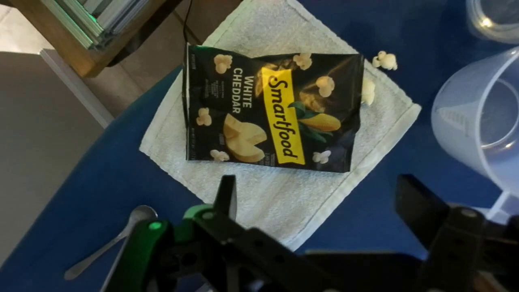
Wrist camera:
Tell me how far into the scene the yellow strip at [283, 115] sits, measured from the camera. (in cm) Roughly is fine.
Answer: Maybe 29 centimetres.
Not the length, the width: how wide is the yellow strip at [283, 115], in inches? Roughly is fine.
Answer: 1 inch
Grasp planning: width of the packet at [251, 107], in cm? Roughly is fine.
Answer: About 12 centimetres, judging by the image.
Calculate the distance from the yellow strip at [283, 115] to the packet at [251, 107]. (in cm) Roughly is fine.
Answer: About 3 centimetres apart.
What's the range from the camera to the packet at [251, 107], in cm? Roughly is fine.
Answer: Estimated at 29 centimetres.
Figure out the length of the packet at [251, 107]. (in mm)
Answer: Around 183 millimetres, longest side.
